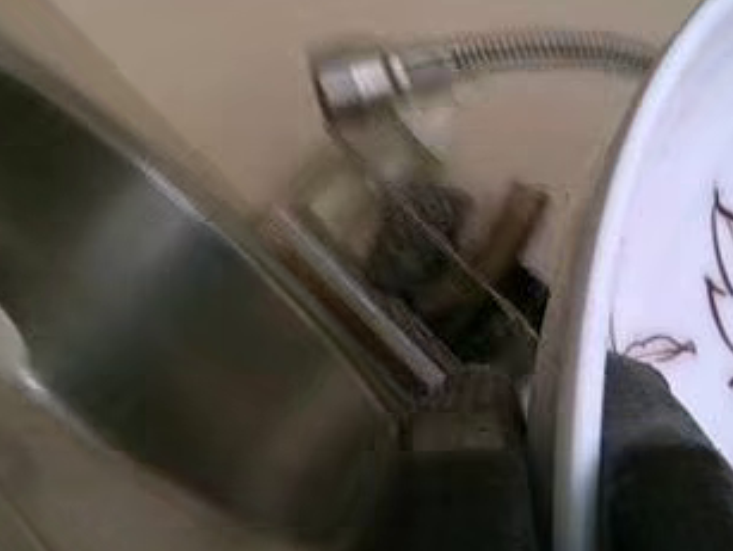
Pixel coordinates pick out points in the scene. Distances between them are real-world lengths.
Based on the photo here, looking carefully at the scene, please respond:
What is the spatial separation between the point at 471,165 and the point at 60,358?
0.983 ft

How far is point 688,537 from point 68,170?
0.577 meters

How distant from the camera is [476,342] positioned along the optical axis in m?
0.602

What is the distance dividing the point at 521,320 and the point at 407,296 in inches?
3.07

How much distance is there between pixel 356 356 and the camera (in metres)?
0.589

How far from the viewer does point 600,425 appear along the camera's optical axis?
0.074m

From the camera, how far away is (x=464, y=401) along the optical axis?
0.249 feet

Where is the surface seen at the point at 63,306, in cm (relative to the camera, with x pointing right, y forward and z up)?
(-18.1, 60.0, -1.9)

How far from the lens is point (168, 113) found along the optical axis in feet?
2.561

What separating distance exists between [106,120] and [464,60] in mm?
251

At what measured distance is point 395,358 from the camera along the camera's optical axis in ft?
1.998

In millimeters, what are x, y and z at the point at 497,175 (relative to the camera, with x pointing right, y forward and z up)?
(93, 676, 70)

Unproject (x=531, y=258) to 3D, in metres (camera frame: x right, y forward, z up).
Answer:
(0.111, 0.643, 0.011)

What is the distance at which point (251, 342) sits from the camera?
0.597 m

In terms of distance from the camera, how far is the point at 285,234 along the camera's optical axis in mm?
644

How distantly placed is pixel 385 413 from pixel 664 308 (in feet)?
1.411

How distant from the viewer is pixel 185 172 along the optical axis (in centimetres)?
63.9
